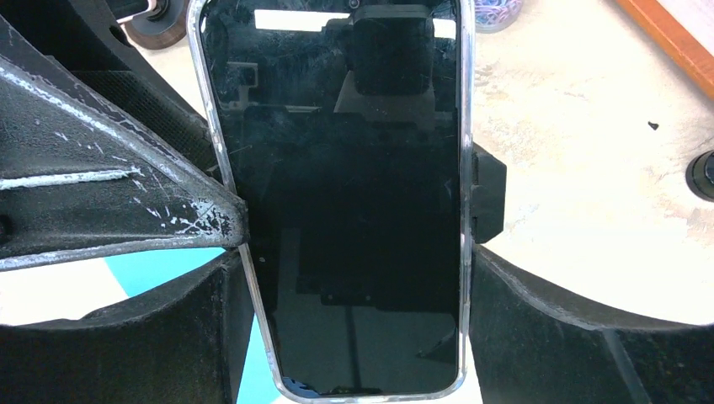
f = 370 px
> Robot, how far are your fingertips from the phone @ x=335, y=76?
73 mm
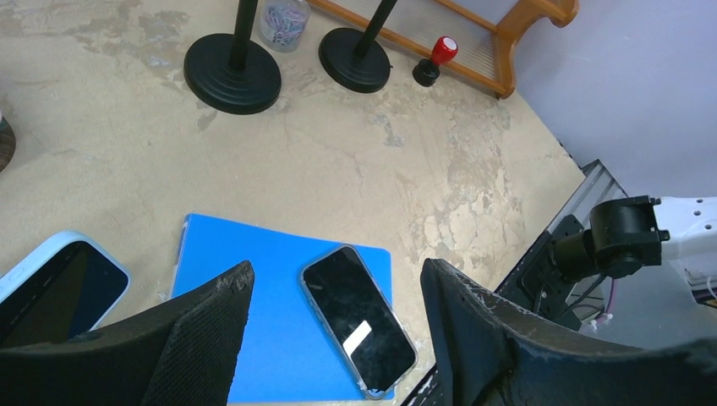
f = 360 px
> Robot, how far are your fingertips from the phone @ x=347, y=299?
243 mm
